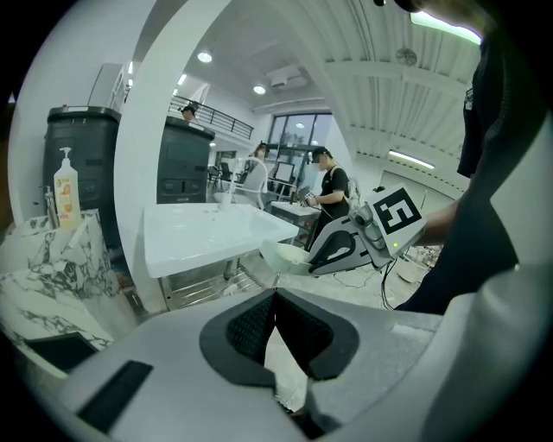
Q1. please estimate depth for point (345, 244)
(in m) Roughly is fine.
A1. 0.22

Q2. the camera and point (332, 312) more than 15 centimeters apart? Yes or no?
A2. no

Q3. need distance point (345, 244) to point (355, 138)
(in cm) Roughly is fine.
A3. 433

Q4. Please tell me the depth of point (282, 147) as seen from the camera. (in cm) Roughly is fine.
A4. 605

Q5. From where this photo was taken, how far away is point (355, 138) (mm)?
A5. 3066

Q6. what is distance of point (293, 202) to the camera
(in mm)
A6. 1849

